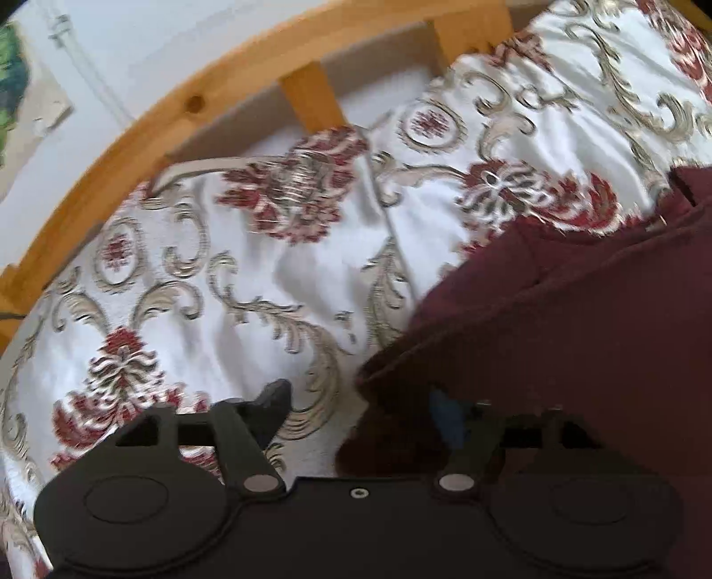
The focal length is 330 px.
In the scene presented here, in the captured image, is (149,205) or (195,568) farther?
(149,205)

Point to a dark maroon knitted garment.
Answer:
(579, 339)

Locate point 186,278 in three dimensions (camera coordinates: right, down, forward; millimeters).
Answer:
(-158, -26, 274)

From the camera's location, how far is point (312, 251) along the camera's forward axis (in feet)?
0.908

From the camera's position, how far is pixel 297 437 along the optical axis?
20.4cm

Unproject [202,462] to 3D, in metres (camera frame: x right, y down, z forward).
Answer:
(-0.115, 0.114, 0.204)

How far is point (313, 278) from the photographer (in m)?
0.264

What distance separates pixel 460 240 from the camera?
0.709 ft

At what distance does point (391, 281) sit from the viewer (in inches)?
9.14

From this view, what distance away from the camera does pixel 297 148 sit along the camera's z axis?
0.317m

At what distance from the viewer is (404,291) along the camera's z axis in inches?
8.84

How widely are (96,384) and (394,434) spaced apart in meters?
0.242

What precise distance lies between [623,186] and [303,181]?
284 millimetres

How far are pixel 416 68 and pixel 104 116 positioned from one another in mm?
391

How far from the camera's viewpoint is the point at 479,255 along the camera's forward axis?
0.642 ft

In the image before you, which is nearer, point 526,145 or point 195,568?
point 195,568

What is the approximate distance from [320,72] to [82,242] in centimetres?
33.9

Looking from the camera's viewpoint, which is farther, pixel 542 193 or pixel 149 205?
pixel 149 205
